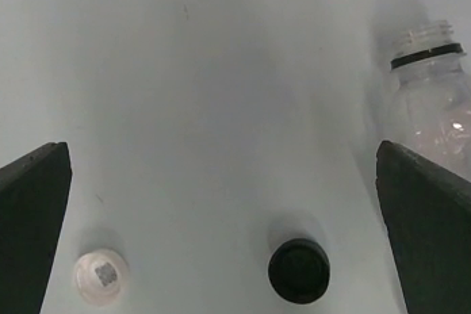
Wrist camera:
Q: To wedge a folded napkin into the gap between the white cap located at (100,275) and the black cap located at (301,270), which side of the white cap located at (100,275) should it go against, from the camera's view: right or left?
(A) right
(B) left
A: (A)
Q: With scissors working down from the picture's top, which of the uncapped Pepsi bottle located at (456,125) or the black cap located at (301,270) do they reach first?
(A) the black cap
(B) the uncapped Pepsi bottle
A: (B)
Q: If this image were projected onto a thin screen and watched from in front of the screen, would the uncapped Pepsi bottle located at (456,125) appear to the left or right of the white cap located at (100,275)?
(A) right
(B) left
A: (A)
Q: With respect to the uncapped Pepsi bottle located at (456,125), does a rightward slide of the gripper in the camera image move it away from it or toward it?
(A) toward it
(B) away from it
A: (A)
